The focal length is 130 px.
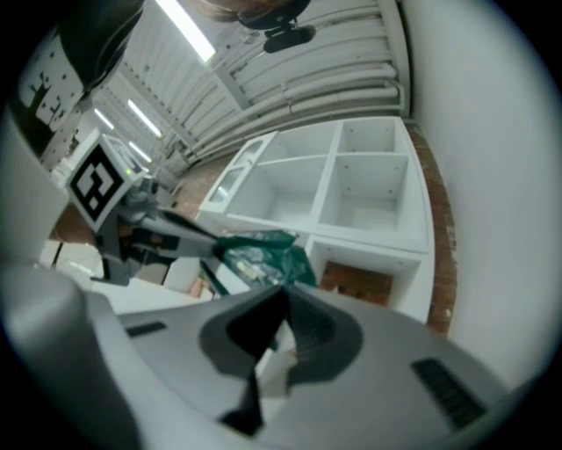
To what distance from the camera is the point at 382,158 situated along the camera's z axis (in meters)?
0.365

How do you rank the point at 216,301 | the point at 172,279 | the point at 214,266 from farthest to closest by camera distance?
the point at 172,279
the point at 214,266
the point at 216,301

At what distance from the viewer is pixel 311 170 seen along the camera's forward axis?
0.562 metres

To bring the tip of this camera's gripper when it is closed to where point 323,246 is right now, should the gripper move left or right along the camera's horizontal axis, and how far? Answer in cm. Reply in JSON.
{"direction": "right", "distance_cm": 11.5}

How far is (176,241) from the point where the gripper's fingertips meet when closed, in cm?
11.4

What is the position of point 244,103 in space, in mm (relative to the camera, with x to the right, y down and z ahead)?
(-534, -1602, 1398)

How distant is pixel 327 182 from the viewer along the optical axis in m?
0.400

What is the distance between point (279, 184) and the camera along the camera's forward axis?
0.740m

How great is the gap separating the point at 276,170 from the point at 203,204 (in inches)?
18.56

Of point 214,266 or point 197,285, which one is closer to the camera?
point 214,266

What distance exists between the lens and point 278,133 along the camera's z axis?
76.8 cm

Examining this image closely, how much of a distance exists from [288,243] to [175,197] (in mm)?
3293

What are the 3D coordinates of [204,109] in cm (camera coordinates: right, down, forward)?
(-139.9, -196.7, 169.1)

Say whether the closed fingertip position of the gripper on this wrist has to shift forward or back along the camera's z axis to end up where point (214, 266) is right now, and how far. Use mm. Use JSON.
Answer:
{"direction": "forward", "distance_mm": 59}

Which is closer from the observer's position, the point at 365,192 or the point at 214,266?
the point at 214,266

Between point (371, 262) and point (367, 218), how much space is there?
0.256 m

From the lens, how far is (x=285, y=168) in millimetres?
610

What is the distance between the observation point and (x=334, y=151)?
459 mm

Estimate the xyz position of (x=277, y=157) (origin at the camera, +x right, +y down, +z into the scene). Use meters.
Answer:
(-0.045, -0.406, 0.791)

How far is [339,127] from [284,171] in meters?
0.351

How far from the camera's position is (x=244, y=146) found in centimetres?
88.2

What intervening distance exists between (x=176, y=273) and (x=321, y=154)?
1145mm

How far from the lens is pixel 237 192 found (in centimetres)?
59.8

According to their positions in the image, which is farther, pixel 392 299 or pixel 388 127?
pixel 388 127

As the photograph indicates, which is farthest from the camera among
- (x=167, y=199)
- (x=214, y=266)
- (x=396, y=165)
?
(x=167, y=199)

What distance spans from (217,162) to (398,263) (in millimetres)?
2628

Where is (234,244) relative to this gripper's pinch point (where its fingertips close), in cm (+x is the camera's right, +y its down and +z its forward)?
(-5.8, -2.3, 5.8)
